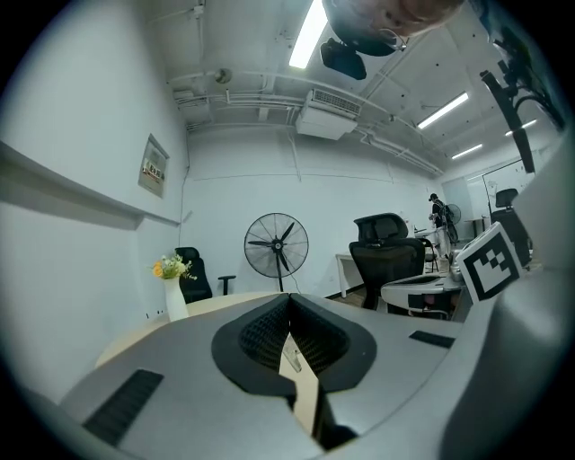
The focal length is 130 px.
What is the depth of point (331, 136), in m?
2.346
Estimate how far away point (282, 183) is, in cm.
221.2
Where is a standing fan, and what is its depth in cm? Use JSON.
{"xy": [277, 245], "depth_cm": 163.6}
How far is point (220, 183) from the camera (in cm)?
193.7
